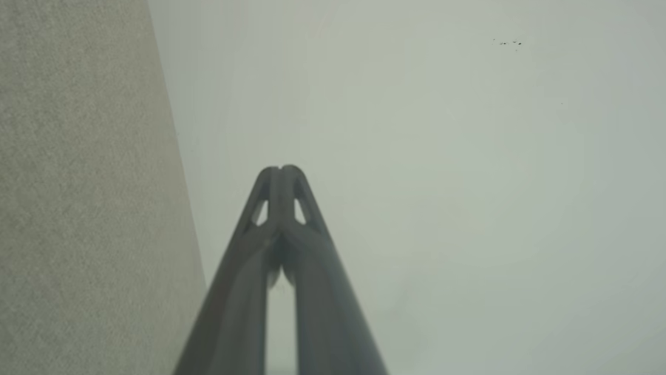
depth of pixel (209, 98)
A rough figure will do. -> 61 cm
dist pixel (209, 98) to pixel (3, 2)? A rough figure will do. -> 47 cm
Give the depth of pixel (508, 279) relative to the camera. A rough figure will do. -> 80 cm
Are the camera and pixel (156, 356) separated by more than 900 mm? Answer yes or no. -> no
